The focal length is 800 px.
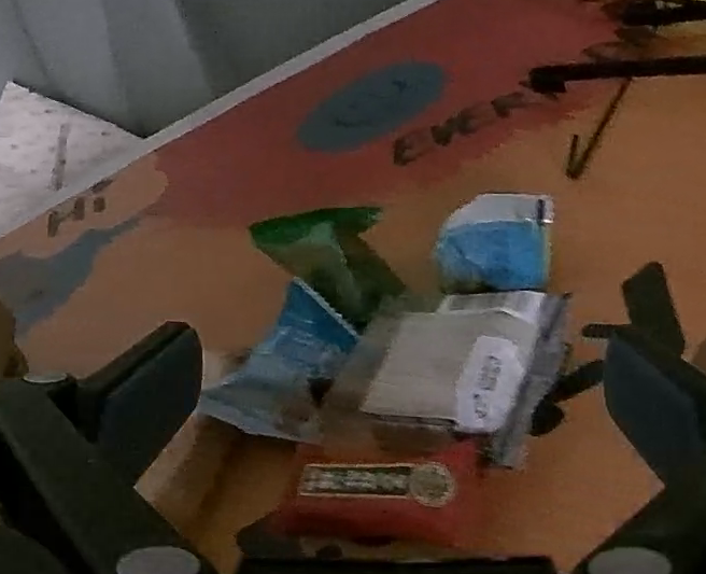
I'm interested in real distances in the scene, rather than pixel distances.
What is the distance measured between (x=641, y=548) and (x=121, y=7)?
1.122m

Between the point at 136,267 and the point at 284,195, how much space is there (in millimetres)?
97

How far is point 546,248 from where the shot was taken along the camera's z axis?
29.7cm

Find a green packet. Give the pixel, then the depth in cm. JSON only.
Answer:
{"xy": [337, 252], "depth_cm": 31.1}

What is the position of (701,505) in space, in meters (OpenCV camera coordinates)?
(0.031, 0.021, 0.067)

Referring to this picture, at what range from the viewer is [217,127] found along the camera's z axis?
1.834ft

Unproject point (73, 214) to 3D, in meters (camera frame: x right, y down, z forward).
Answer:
(-0.199, -0.046, 0.549)

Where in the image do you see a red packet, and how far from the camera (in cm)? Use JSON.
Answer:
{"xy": [375, 494], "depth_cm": 24.0}

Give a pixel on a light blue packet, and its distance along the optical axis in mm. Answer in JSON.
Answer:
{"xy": [498, 247], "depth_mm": 297}

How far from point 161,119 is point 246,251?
0.744m

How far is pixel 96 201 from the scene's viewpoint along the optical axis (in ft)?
1.822

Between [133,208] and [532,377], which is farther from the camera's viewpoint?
[133,208]

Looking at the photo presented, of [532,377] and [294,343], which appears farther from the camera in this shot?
[294,343]

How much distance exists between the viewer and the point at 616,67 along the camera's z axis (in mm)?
377

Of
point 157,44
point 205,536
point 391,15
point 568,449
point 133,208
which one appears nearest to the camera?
point 568,449

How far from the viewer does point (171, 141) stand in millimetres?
579

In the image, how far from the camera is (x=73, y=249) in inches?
20.10

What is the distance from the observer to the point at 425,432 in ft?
0.835

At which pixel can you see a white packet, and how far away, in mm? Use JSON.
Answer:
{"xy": [461, 365], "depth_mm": 251}

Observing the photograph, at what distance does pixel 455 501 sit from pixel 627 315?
9.5 cm

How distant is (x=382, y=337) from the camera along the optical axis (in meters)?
0.286
